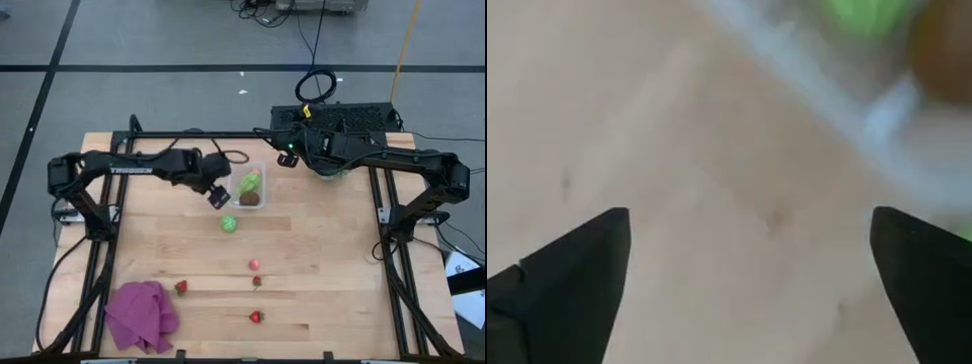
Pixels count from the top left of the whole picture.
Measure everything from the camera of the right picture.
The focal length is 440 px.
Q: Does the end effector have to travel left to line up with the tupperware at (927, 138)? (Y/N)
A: N
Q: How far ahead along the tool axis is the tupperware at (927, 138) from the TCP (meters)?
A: 0.090 m
